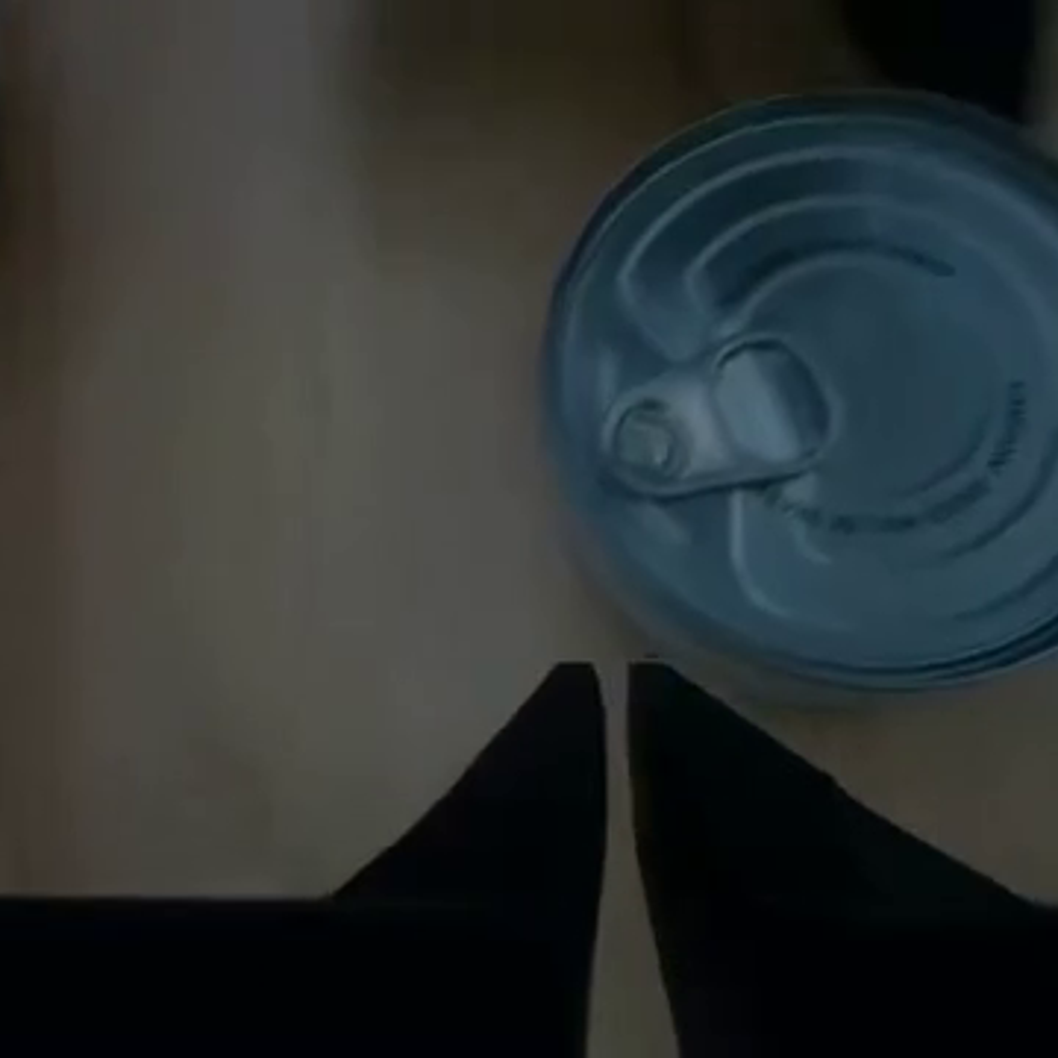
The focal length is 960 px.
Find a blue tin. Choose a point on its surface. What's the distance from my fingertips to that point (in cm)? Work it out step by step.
Where the fingertips would meet: pixel (618, 698), depth ≈ 10.9 cm
Blue tin: pixel (874, 401), depth ≈ 13.3 cm
Ahead = object depth - fingertip depth = 13.3 - 10.9 = 2.4 cm
Right of the fingertips ≈ 3.8 cm
Down from the fingertips ≈ -3.7 cm
Total distance = sqrt(ahead^2 + right^2 + down^2) = sqrt(2.4^2 + 3.8^2 + (-3.7)^2) = 5.8 cm
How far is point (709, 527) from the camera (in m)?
0.128
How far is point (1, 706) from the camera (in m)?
0.138
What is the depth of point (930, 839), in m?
0.126
